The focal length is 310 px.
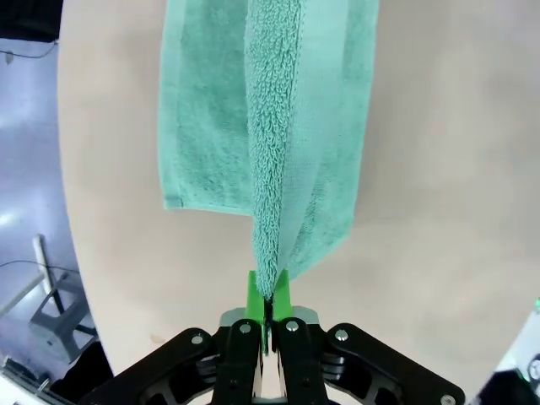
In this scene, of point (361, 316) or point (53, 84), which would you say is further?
point (53, 84)

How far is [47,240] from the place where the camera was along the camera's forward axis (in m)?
1.478

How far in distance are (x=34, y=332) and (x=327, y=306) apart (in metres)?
1.703

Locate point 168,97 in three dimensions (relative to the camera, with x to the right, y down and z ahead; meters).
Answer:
(-0.085, -0.094, 0.239)

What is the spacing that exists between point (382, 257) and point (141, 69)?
0.924ft

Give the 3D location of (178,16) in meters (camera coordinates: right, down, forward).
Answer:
(-0.076, -0.161, 0.214)

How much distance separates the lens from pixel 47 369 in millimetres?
2059

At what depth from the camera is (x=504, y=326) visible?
0.296 meters

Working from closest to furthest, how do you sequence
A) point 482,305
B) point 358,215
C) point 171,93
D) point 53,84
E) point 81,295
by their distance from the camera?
1. point 171,93
2. point 358,215
3. point 482,305
4. point 53,84
5. point 81,295

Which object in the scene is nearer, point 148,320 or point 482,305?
point 482,305

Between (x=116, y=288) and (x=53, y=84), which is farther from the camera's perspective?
(x=53, y=84)

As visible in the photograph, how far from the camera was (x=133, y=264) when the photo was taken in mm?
313

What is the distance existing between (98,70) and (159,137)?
0.317 ft

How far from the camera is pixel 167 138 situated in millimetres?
254

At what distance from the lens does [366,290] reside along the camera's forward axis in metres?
0.292

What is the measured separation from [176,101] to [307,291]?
8.54 inches

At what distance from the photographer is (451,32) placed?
19.5 cm

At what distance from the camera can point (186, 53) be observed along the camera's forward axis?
0.733 feet

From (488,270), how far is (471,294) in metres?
0.035

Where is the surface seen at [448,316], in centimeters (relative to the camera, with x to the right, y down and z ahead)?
(20.7, 12.5, 29.7)

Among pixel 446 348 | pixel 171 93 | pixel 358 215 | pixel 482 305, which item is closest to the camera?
pixel 171 93

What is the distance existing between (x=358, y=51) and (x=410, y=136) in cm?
8.3

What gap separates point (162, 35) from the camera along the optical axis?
0.734 ft
